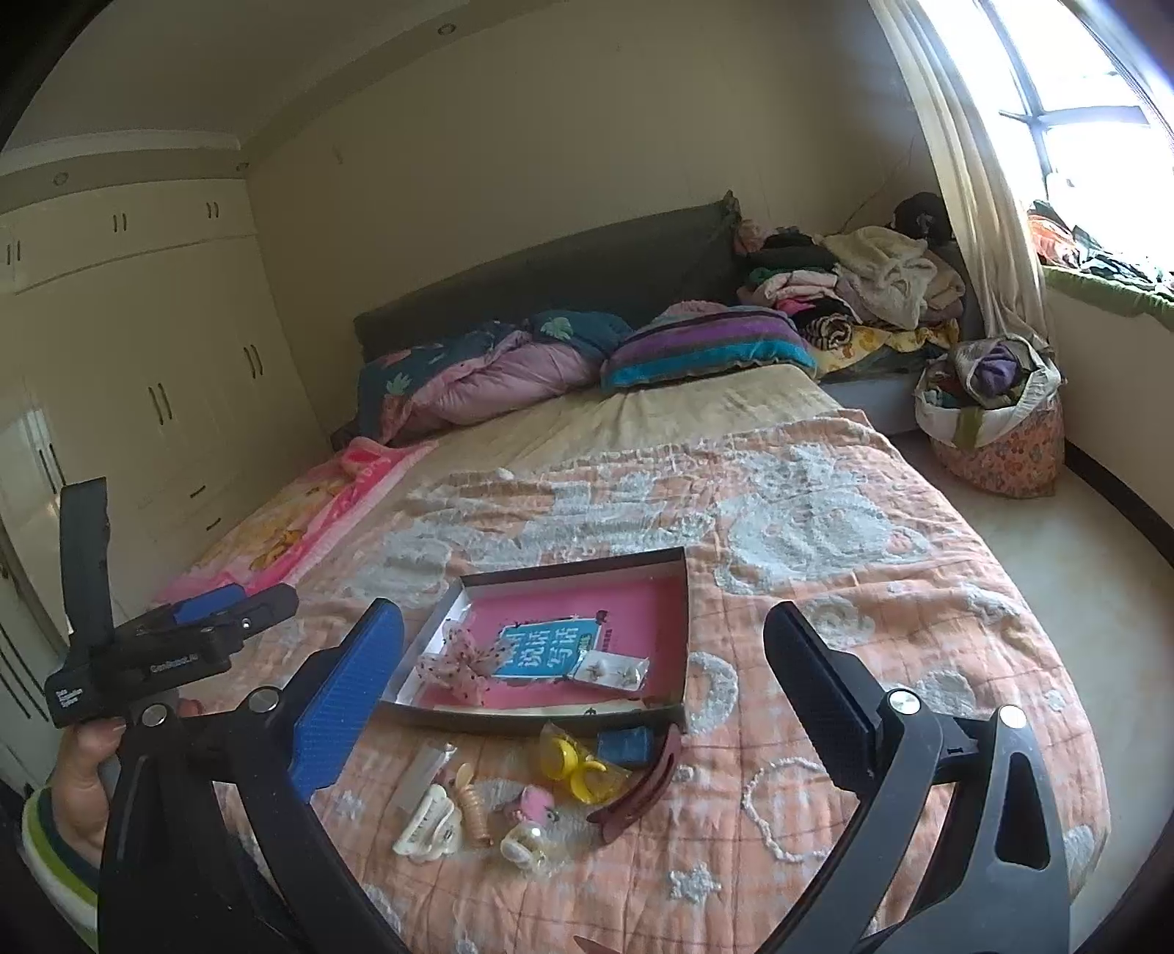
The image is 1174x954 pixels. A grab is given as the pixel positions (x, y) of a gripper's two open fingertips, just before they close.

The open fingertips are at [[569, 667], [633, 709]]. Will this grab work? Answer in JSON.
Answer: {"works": false, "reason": "slips"}

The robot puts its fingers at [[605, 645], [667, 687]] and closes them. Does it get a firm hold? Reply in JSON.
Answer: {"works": false, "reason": "slips"}

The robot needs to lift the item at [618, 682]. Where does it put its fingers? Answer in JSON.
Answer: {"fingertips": [[591, 699], [619, 646]]}

